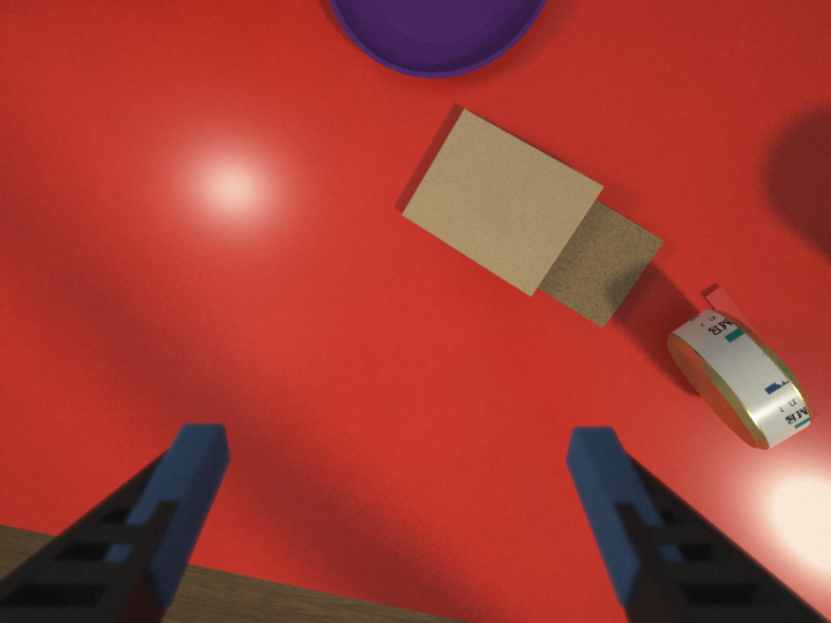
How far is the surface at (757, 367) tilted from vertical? 68 degrees
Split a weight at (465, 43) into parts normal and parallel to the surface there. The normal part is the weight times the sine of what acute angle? 72 degrees
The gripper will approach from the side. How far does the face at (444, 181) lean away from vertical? 79 degrees
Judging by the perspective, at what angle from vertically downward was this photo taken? 11 degrees
